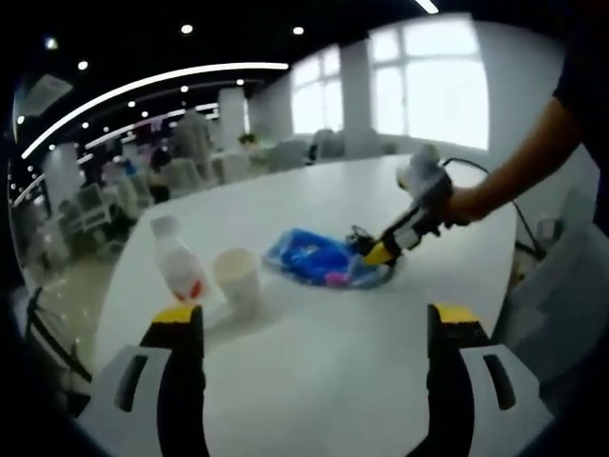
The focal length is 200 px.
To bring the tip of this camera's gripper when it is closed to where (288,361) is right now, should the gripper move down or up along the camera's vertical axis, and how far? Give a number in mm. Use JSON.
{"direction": "down", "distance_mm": 117}

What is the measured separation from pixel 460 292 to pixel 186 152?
109.63 inches

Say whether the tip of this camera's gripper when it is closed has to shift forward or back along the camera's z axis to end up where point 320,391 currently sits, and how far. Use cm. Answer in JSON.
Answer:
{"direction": "forward", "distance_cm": 4.1}

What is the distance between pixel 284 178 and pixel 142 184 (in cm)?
200.3

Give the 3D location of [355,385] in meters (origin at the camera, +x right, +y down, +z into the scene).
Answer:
(0.048, 0.180, 0.169)

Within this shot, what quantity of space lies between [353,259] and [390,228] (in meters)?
0.08

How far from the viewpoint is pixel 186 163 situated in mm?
1641

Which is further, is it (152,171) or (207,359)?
(152,171)

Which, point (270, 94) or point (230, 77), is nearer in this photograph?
point (230, 77)

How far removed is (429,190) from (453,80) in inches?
99.85

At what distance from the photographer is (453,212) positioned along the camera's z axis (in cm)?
23.8

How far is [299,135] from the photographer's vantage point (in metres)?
4.49

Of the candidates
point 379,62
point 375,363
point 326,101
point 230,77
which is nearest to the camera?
point 375,363

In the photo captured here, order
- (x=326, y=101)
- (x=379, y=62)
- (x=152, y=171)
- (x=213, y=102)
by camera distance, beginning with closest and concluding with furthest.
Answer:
(x=152, y=171)
(x=379, y=62)
(x=326, y=101)
(x=213, y=102)

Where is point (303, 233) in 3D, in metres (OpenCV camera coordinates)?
(-0.017, 0.018, 0.373)

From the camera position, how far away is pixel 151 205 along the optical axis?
1848 mm

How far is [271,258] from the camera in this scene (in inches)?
14.74

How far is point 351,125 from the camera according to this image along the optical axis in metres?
3.13

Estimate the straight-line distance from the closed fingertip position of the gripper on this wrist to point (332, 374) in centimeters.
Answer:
14.0

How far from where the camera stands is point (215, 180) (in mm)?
2318

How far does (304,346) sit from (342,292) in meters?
0.11

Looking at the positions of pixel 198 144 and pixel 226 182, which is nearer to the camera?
pixel 198 144

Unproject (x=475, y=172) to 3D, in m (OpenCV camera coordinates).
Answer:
(1.241, -0.390, 1.131)

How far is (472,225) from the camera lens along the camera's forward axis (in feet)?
1.53

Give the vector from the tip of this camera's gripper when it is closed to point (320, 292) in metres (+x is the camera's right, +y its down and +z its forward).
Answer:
(0.015, 0.060, 0.189)

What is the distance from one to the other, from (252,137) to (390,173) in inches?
119.12

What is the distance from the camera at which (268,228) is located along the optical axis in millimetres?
531
